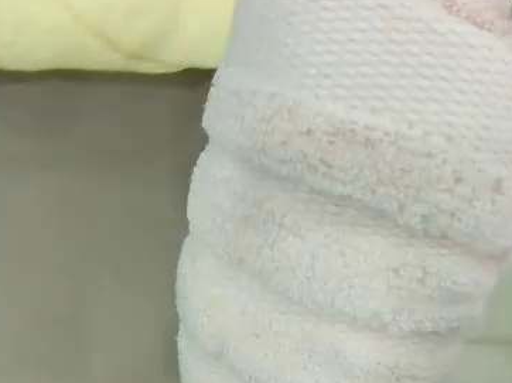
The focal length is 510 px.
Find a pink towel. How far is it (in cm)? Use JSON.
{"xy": [391, 116], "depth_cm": 7.3}
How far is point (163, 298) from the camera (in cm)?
33.1
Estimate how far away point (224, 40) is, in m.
0.23
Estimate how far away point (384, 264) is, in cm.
8.1
